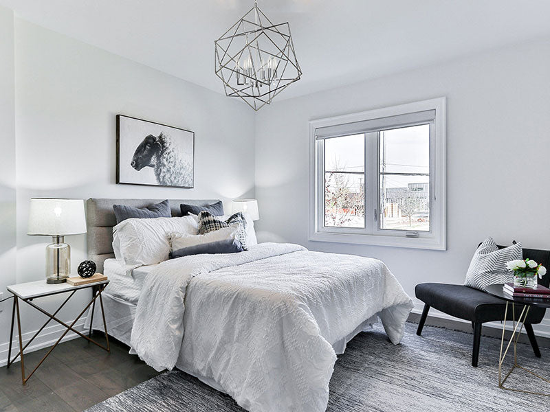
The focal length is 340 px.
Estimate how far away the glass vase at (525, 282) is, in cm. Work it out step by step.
Endpoints: (512, 281), (537, 281)
Physical size ≈ 15.6 cm
Apparent size = 537 - 512 = 25 px
Distance = focal length * physical size / apparent size = 340 * 15.6 / 25 = 212.2 cm
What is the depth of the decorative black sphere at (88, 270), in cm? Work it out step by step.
Endpoints: (77, 269), (96, 269)
Physical size ≈ 14.3 cm
Apparent size = 96 - 77 = 19 px
Distance = focal length * physical size / apparent size = 340 * 14.3 / 19 = 255.9 cm
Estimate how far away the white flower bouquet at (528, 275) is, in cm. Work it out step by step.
Endpoints: (506, 268), (546, 268)
Physical size ≈ 24.8 cm
Apparent size = 546 - 506 = 40 px
Distance = focal length * physical size / apparent size = 340 * 24.8 / 40 = 210.8 cm
